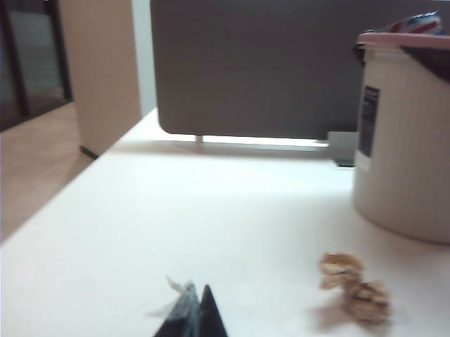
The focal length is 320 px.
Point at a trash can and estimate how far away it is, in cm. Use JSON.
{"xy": [404, 140], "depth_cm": 40.5}
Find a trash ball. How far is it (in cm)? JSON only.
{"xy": [356, 287], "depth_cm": 31.6}
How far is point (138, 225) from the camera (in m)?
0.460
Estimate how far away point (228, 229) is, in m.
0.452
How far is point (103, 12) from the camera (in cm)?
190.3
